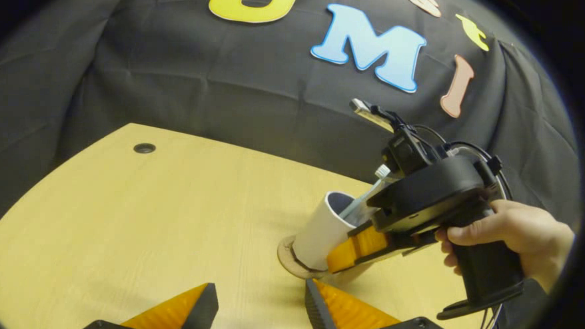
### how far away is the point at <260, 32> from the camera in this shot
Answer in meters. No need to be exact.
0.63 meters

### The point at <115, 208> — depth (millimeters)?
270 millimeters

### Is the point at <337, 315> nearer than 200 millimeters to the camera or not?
yes

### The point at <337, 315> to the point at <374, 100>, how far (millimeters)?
829 millimeters

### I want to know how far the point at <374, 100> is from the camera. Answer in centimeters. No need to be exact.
76 centimeters

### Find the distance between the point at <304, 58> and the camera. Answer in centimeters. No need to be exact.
69 centimeters

